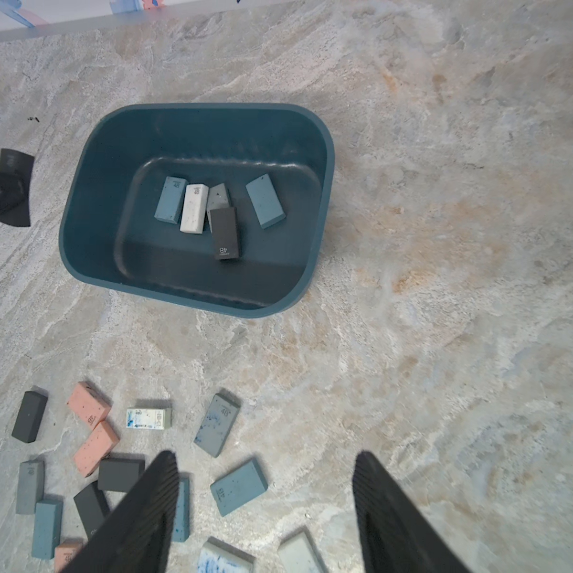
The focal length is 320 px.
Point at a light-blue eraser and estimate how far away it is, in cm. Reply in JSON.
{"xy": [261, 192], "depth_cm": 30.9}
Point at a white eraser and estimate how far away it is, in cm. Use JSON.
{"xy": [197, 192], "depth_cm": 32.0}
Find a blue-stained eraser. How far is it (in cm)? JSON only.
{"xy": [242, 484], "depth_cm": 26.7}
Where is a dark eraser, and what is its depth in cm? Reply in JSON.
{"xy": [32, 408], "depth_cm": 34.0}
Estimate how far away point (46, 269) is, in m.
0.384
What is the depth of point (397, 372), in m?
0.259
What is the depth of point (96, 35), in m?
0.438
